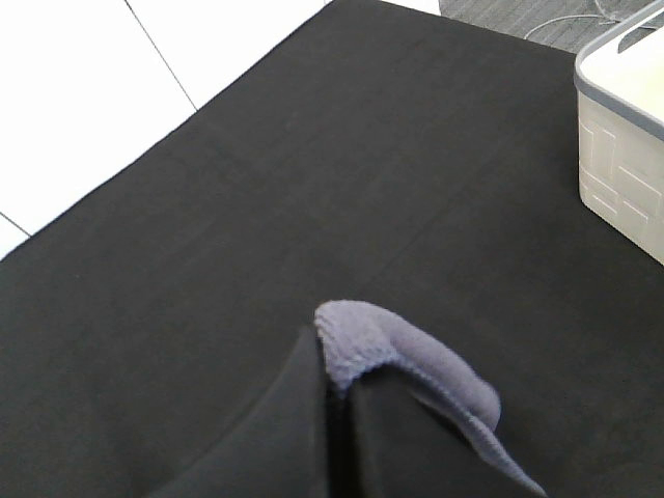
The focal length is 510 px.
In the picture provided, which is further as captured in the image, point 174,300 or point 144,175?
point 144,175

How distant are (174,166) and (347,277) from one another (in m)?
0.456

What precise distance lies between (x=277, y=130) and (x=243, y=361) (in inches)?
17.60

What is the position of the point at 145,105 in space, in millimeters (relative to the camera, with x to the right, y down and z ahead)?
(-358, -235, 1002)

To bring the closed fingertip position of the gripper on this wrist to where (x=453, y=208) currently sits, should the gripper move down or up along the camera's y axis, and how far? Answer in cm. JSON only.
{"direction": "up", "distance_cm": 5.8}

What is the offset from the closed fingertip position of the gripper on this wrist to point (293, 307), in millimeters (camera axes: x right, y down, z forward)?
(-50, 80, 583)

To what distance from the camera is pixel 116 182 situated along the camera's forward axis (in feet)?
3.287

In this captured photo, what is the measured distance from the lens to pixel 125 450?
0.653 m

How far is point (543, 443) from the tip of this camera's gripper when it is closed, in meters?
0.487

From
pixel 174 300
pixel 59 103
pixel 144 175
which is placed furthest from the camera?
pixel 144 175

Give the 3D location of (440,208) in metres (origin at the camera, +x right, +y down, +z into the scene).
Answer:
(0.157, -0.026, 0.729)

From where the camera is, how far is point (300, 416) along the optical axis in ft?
0.259

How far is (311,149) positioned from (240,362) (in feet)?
1.262

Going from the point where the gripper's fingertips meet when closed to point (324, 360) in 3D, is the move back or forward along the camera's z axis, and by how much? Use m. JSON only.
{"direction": "back", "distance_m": 0.023}

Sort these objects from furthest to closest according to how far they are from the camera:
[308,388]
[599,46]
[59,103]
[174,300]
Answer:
1. [59,103]
2. [174,300]
3. [599,46]
4. [308,388]

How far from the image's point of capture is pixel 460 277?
2.145 ft

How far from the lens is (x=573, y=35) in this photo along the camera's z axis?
193.0 cm

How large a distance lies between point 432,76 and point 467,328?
0.484 metres

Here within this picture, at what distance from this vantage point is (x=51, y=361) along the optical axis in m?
0.777

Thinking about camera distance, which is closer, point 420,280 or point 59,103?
point 420,280

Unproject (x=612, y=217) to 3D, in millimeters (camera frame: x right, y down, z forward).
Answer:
(339, -11, 619)

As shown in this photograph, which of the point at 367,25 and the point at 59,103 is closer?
the point at 59,103

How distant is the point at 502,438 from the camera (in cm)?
53.0

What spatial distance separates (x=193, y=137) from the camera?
3.328ft

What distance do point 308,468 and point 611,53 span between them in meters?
0.636

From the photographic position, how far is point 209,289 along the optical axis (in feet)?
2.521

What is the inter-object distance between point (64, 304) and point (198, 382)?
316 mm
